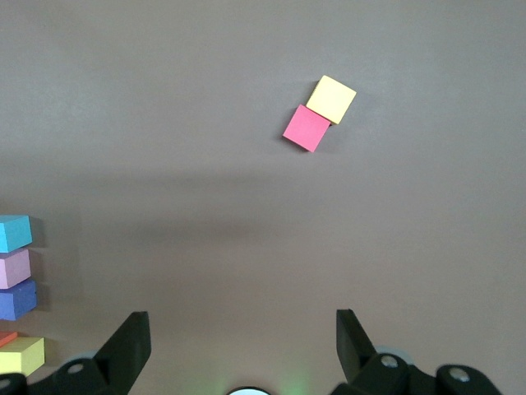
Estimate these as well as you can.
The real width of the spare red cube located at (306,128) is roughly 2.4 in.
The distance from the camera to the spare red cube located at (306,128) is 21.1 in.
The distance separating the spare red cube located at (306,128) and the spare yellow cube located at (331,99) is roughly 2.4 in.
